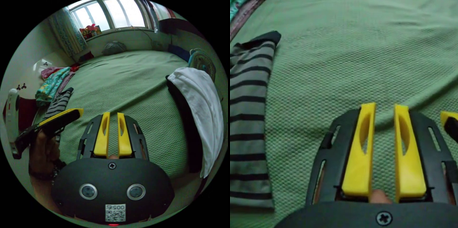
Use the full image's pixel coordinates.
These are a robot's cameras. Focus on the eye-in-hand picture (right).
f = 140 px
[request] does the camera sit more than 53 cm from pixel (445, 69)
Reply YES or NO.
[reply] NO
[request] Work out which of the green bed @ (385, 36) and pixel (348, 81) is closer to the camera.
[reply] pixel (348, 81)
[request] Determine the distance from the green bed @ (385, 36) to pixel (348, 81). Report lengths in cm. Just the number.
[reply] 22.9
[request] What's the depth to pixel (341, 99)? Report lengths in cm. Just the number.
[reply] 32.3
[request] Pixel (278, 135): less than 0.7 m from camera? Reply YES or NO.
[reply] YES
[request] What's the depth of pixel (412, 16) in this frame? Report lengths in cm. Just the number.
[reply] 47.6
